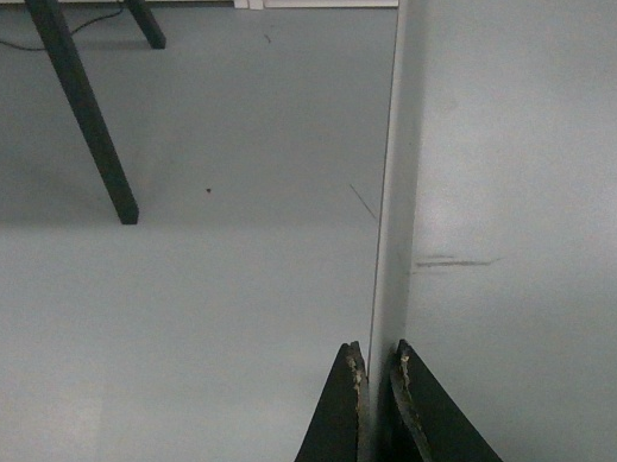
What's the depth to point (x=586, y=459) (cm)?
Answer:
9.4 cm
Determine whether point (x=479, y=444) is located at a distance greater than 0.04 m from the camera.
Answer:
Yes
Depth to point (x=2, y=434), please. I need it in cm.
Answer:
88.9 cm
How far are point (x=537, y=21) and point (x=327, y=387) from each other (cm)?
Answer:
10.4 cm
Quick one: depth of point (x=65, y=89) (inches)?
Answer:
33.8 in
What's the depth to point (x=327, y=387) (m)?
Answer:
0.080 m
